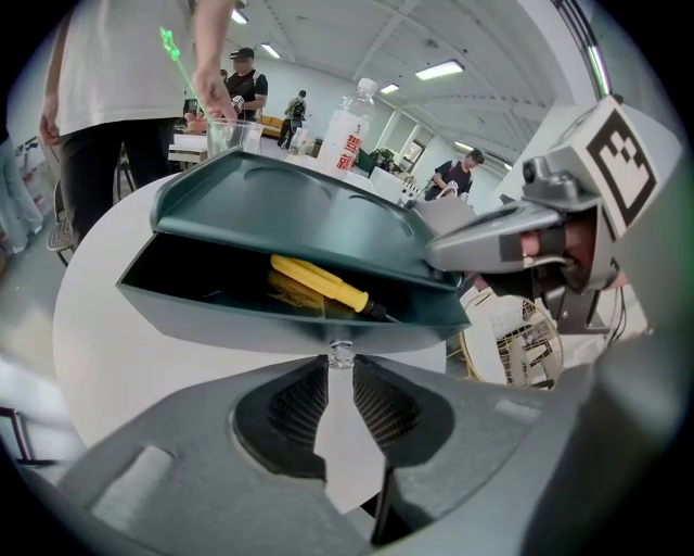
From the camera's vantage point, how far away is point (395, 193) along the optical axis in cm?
349.8

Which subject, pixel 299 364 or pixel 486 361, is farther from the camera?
pixel 486 361

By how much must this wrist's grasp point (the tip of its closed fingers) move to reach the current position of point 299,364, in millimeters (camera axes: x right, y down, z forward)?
(-34, -1, -22)

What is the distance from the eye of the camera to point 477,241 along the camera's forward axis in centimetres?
8.7

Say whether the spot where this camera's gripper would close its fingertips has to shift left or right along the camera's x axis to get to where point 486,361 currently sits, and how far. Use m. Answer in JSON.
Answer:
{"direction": "right", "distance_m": 0.578}

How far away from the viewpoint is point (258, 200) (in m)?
0.116

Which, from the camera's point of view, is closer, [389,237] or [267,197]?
[267,197]

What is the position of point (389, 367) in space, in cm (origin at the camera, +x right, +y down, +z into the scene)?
(2.6, 5.2, 8.3)

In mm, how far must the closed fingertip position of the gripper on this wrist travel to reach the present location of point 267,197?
136

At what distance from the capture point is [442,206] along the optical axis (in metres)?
0.882

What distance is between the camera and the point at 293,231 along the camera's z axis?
4.39 inches

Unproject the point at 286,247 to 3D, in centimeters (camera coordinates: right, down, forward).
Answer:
(-3.7, -1.8, 10.3)

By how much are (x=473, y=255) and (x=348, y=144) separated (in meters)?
0.255

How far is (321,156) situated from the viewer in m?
0.253

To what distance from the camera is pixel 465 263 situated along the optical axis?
9.9cm

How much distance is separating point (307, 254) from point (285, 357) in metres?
0.089

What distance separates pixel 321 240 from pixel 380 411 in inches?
4.54

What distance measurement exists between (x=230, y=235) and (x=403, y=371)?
13.1 cm

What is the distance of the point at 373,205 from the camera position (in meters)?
0.175

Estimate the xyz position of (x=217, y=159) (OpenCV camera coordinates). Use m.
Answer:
(-0.103, -0.095, 0.097)

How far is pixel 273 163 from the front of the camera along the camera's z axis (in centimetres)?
14.5

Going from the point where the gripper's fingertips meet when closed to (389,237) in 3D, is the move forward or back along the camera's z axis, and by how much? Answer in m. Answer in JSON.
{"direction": "forward", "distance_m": 0.033}

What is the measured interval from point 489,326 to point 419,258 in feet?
2.976

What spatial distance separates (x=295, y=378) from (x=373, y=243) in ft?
0.351

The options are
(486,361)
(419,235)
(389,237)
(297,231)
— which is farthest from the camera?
(486,361)

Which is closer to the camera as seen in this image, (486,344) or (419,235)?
(419,235)

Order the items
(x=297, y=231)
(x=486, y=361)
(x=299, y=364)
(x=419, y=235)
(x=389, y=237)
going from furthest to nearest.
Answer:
1. (x=486, y=361)
2. (x=419, y=235)
3. (x=389, y=237)
4. (x=297, y=231)
5. (x=299, y=364)
